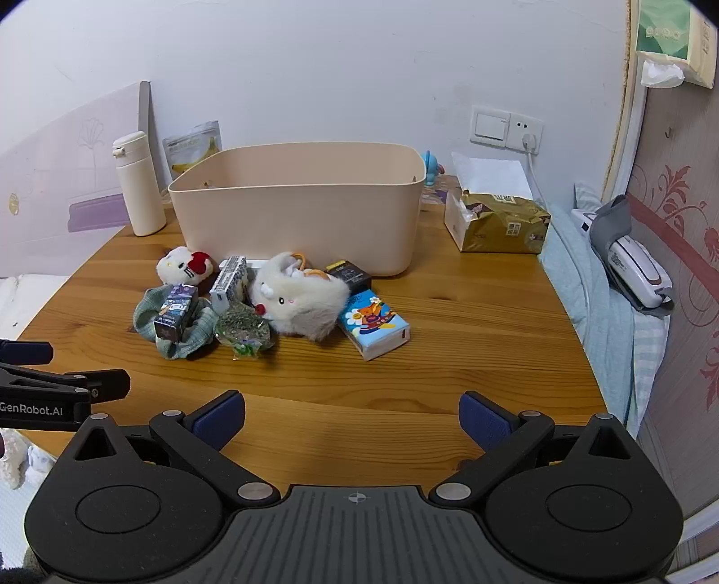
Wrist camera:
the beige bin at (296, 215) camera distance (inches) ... 12.4
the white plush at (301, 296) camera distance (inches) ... 11.1
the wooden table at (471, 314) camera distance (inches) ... 13.5
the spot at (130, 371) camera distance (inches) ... 10.5
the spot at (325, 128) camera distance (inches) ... 26.5
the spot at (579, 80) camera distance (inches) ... 20.4
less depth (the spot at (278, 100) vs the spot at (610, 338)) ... spot at (610, 338)
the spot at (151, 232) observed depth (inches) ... 19.0
